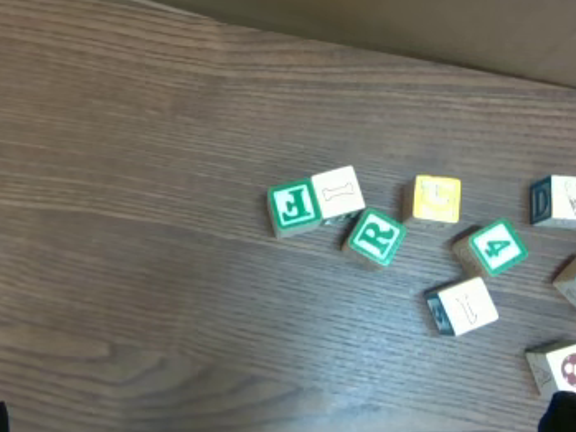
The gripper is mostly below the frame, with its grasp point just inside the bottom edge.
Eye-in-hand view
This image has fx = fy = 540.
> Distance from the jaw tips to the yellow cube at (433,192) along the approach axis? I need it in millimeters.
261
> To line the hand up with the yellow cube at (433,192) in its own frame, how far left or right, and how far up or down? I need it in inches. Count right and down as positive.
+4.7, +2.4
